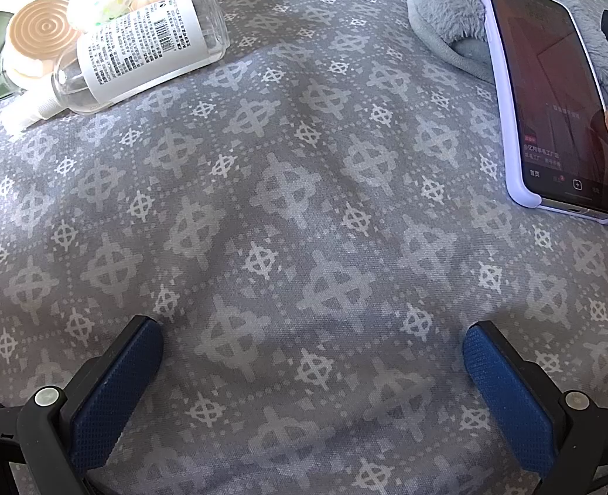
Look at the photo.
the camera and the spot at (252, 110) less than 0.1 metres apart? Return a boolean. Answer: false
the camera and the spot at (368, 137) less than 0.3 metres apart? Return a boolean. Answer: true
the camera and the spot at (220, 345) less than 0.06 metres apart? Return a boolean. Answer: false
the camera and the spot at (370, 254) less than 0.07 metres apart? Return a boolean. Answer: false
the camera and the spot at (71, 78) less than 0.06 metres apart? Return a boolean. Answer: false
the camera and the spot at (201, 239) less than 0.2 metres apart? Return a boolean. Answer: true
